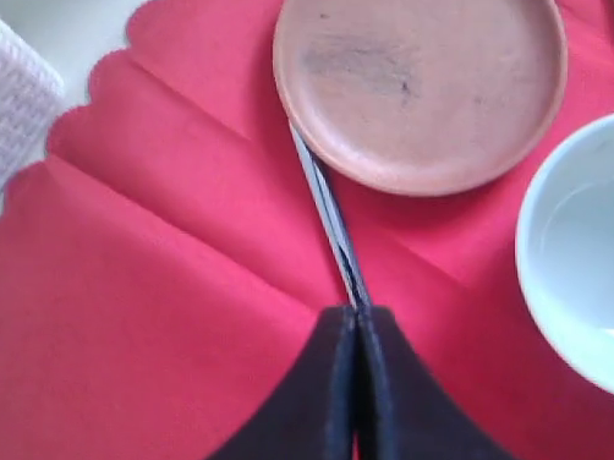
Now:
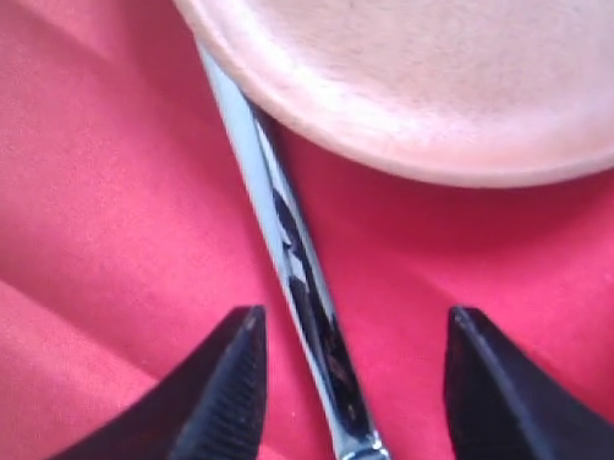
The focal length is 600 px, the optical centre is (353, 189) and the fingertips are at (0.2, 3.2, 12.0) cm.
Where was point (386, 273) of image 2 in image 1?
[378, 237]
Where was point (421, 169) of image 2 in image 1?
[393, 189]
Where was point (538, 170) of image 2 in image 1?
[444, 189]
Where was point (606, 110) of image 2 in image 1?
[473, 163]
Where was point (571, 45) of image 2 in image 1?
[459, 136]
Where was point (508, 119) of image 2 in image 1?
[431, 167]
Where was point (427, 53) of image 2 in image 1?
[396, 139]
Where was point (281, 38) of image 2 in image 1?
[333, 132]
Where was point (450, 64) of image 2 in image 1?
[406, 143]
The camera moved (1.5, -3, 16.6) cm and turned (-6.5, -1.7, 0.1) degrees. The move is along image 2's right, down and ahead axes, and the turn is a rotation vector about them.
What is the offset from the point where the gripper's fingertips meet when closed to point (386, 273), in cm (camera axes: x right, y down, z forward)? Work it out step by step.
In image 1: (378, 237)
Lens distortion: small
Corrected for the turn = (378, 237) rotated by (6.5, 1.7, -0.1) degrees = (396, 169)
Shift in y = 169 - 273 = -104 px
Pixels from centre = 169 - 189 = -20 px
Depth = (focal length * move down - pixels from centre * move ahead) / shift = (600 * (-3) - (-20) * 16.6) / (-104) = (-1800 - (-332)) / (-104) = -1468 / (-104) = 14.1 cm
Right of the camera = (x - centre x) * depth / focal length = (386 - 353) * 14.1 / 600 = 0.8 cm
Down from the camera = (y - centre y) * depth / focal length = (273 - 189) * 14.1 / 600 = 2.0 cm
Offset = (right, down, depth) - fingertips = (0.8, 2.0, 14.1) - (0.2, 3.2, 12.0) = (0.6, -1.2, 2.1) cm
Between the fingers? no
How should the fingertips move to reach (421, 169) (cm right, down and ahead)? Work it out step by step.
In image 1: (393, 189)
Lens distortion: small
Corrected for the turn = (393, 189) rotated by (6.5, 1.7, -0.1) degrees = (411, 120)
Shift in y = 120 - 169 = -49 px
Pixels from centre = 120 - 189 = -69 px
Depth = (focal length * move down - pixels from centre * move ahead) / shift = (600 * (-3) - (-69) * 16.6) / (-49) = (-1800 - (-1145.4)) / (-49) = -654.6 / (-49) = 13.4 cm
Right of the camera = (x - centre x) * depth / focal length = (421 - 353) * 13.4 / 600 = 1.5 cm
Down from the camera = (y - centre y) * depth / focal length = (169 - 189) * 13.4 / 600 = -0.4 cm
Offset = (right, down, depth) - fingertips = (1.5, -0.4, 13.4) - (0.2, 3.2, 12.0) = (1.3, -3.6, 1.4) cm
Between the fingers? no
